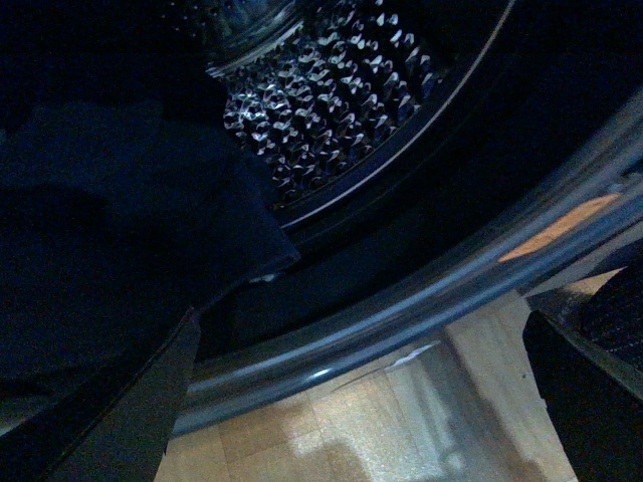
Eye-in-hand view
Which is closer: point (x=457, y=420), point (x=379, y=223)? Point (x=379, y=223)
Tell me how much more distant point (x=331, y=461) is than the clothes seen at (x=121, y=230). About 11.4in
Relative to the camera, is point (x=357, y=51) farther off than point (x=539, y=219)? (yes/no) Yes
Which of point (x=516, y=430) and point (x=505, y=66) is at the greater distance from the camera? Point (x=516, y=430)
What is the true 3D distance from point (x=331, y=461) to the clothes seen at (x=121, y=230)? About 16.9in
